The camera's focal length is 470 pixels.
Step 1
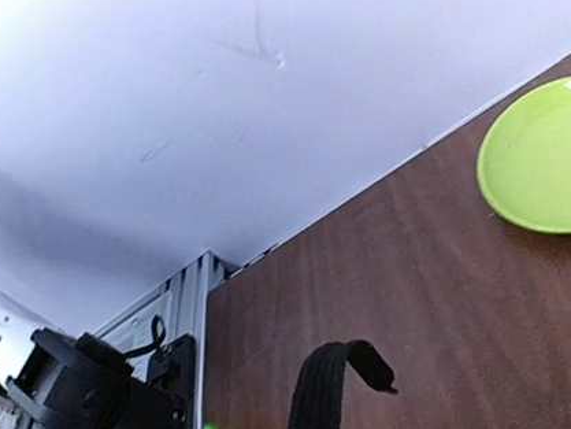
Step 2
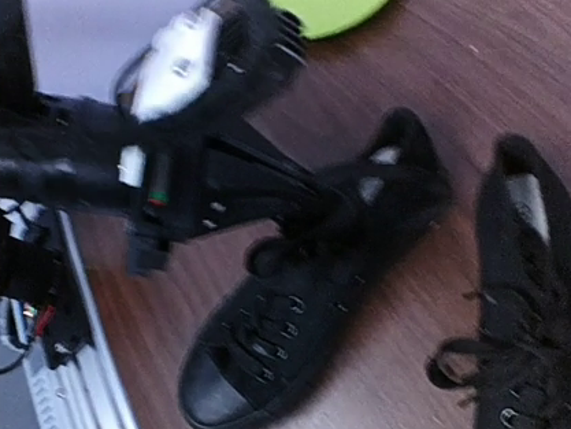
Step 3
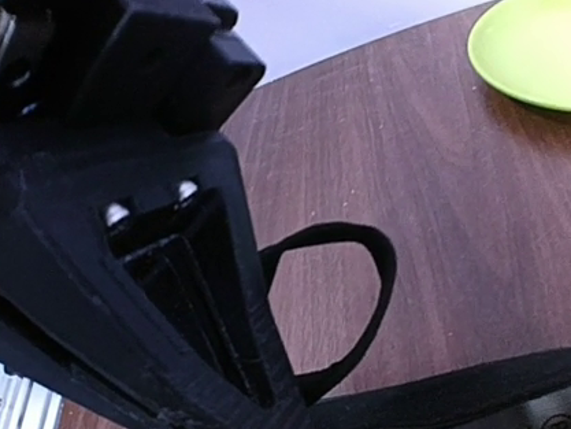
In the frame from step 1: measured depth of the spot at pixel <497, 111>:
0.383 m
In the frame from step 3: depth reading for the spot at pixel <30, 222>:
0.063 m
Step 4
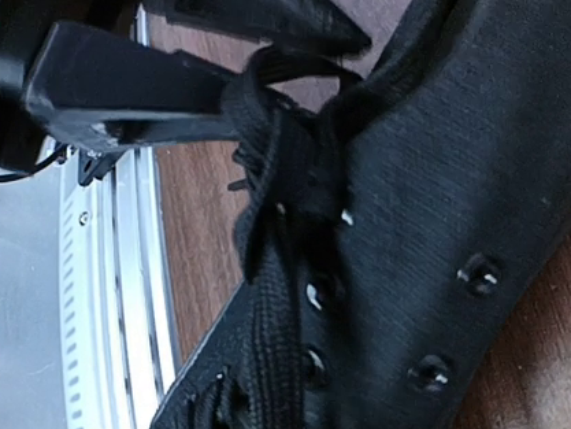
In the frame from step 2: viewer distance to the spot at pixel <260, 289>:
0.298 m
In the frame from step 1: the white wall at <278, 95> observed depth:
0.444 m
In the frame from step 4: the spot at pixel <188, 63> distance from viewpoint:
0.098 m
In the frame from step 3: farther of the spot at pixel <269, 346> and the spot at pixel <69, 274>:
the spot at pixel <269, 346>
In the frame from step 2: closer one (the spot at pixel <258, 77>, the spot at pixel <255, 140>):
the spot at pixel <258, 77>
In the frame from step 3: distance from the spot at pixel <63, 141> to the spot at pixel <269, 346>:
0.060 m
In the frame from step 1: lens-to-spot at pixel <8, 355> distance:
0.313 m
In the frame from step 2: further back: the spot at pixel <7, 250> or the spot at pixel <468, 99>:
the spot at pixel <7, 250>
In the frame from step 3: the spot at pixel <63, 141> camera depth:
0.075 m
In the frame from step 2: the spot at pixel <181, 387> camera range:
0.298 m
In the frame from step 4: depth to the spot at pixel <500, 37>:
0.067 m
